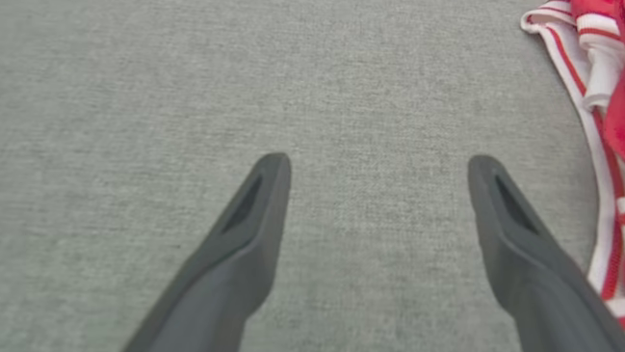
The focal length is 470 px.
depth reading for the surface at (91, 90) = 7.0 inches
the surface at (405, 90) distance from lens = 6.9 inches
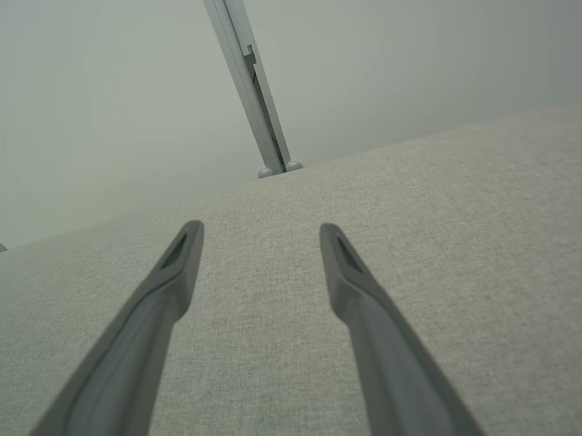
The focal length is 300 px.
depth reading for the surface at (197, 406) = 6.8 inches
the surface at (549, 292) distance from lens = 7.0 inches
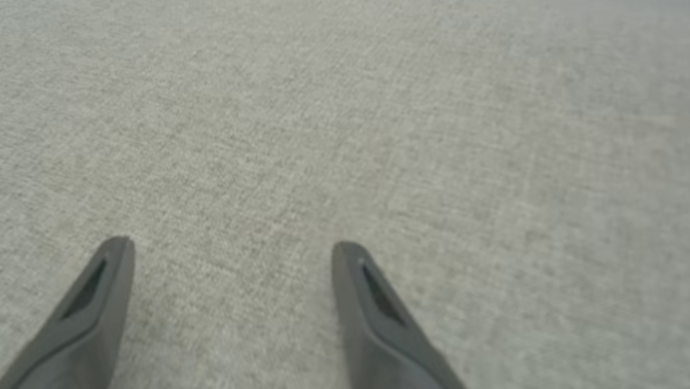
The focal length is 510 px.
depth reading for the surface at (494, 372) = 3.7 inches
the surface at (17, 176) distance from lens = 5.0 inches
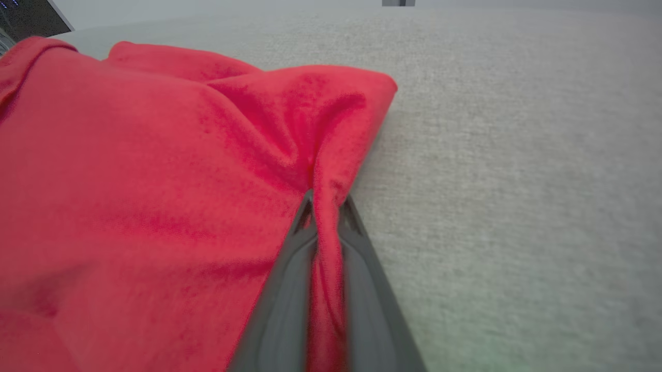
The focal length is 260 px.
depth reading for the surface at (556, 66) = 5.6 inches
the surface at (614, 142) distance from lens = 4.1 inches
